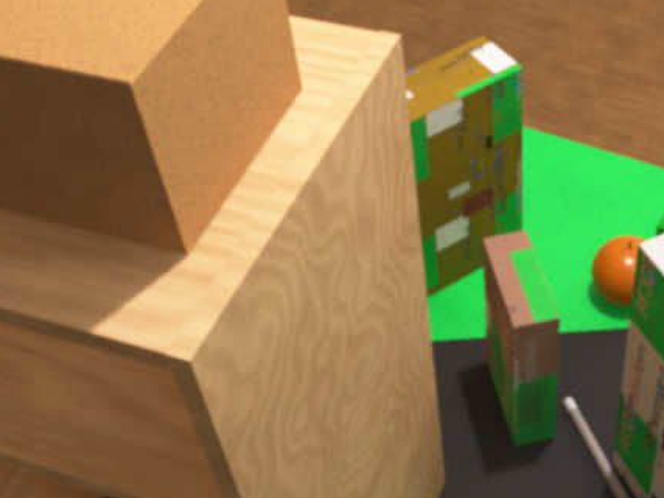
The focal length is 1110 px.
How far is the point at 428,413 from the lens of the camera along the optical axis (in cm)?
84.3

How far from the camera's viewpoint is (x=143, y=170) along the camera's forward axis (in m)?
0.486

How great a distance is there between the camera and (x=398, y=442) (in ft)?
2.583

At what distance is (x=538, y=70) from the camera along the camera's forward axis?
2550mm

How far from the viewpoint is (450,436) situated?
0.975 m

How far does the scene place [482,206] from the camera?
1051 millimetres

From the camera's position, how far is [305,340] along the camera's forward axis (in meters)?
0.586
